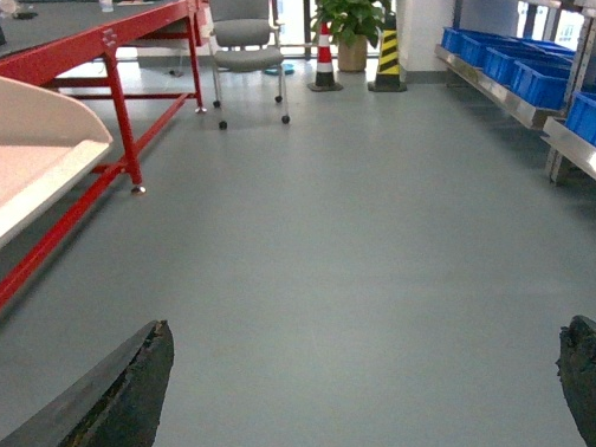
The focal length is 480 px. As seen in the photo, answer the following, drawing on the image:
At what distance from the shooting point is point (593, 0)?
191.4 cm

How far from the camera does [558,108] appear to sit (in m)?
2.39

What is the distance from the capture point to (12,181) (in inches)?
12.81

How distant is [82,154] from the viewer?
13.64 inches

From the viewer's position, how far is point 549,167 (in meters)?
2.50

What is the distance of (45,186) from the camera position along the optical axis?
0.31 meters

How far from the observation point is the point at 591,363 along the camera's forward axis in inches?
3.29

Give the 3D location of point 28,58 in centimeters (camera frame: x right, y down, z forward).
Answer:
(-84.5, -52.0, 152.6)

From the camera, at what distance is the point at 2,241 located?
1.109ft

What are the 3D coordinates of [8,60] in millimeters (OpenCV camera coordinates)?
(-849, -479, 1429)

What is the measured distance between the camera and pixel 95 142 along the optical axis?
0.36 metres

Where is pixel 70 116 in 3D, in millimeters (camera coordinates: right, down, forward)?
(-170, -80, 361)
